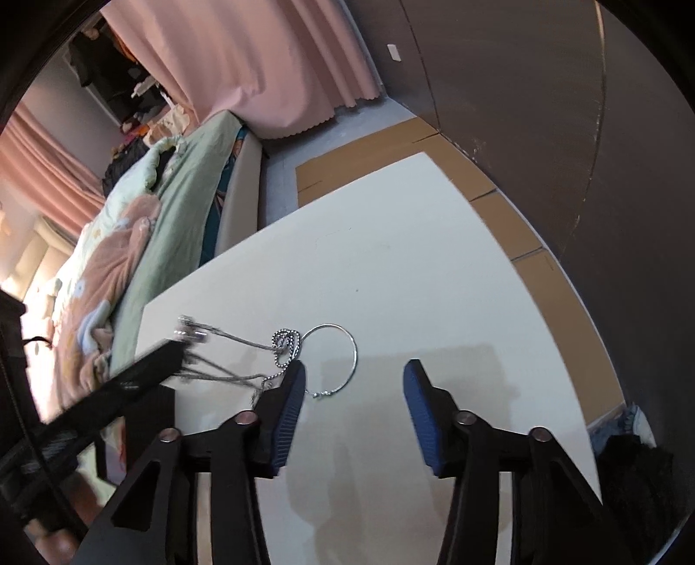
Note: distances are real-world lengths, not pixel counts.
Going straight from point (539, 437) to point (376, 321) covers 12.7 cm.
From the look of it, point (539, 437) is 6.1 cm from the camera.
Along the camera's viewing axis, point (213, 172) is 71.7 cm out.
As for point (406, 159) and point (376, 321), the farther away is point (406, 159).
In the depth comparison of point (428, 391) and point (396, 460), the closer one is point (428, 391).
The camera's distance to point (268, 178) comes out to 128.4 cm.
